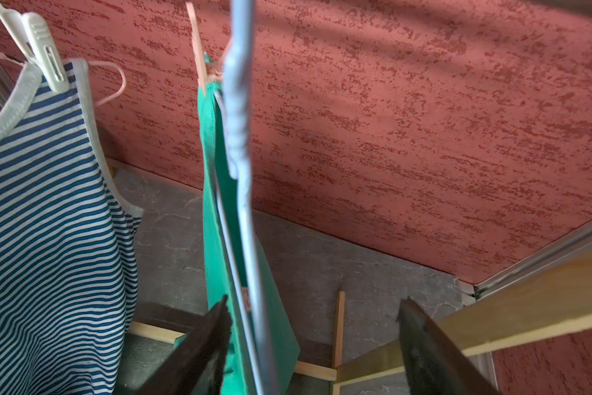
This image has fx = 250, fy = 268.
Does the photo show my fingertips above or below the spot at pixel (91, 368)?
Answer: Above
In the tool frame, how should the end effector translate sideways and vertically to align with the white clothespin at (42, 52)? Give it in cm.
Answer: 21.1 centimetres to the left, 7.8 centimetres up
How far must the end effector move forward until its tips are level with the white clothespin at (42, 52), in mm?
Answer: Approximately 150 millimetres
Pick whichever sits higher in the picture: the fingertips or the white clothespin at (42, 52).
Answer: The white clothespin at (42, 52)
